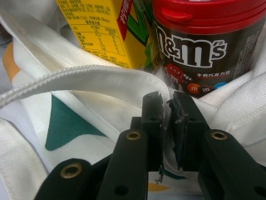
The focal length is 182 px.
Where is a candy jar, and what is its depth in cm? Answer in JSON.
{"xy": [209, 41], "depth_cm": 9.3}
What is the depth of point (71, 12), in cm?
10.6
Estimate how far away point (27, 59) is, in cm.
12.8
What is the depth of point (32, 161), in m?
0.128
